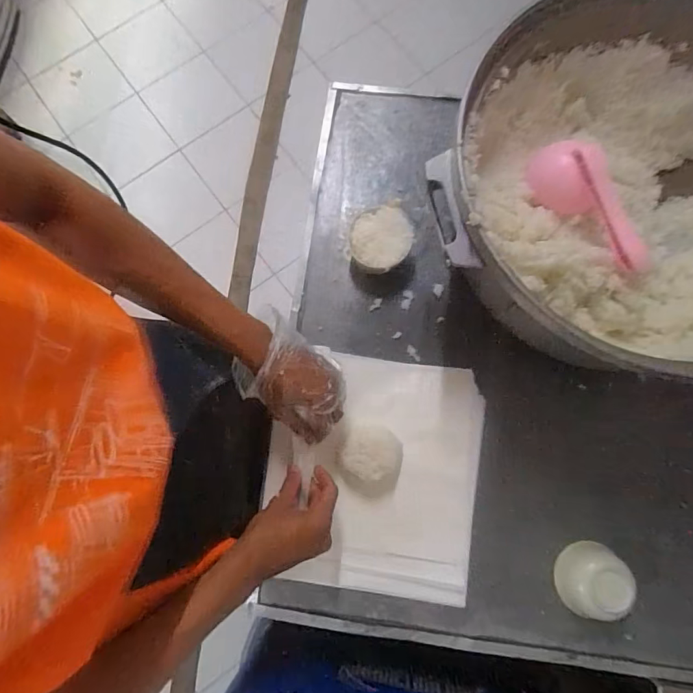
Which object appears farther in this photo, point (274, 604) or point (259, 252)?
point (259, 252)

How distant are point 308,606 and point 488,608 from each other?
9.08 inches

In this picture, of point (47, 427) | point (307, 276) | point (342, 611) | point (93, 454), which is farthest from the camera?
point (307, 276)

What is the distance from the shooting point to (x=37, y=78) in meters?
1.80

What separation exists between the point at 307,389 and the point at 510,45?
450 millimetres

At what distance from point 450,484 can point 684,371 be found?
0.992ft

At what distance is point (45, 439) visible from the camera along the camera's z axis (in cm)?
26.8

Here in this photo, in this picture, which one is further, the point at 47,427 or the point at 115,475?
the point at 115,475

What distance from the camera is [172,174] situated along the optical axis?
5.356ft

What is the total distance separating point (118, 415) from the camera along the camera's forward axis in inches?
12.46

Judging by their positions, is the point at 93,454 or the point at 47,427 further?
the point at 93,454

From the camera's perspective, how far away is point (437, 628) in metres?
0.57

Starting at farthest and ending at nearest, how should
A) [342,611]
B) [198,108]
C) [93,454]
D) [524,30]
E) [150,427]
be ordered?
1. [198,108]
2. [342,611]
3. [524,30]
4. [150,427]
5. [93,454]

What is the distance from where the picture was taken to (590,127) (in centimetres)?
61.9

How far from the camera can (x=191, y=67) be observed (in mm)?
1741

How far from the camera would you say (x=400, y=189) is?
0.70m

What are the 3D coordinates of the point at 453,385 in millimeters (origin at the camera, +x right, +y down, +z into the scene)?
(150, 54, 626)

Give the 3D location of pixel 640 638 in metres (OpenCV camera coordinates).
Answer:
(0.366, 0.363, 0.559)

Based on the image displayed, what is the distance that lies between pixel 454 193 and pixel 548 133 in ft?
0.82

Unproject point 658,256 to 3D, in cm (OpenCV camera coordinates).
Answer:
(39.6, -11.4, 57.0)

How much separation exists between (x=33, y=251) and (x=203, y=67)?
5.942ft

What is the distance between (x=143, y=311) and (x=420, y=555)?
44.9cm

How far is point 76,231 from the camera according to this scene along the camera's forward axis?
397mm
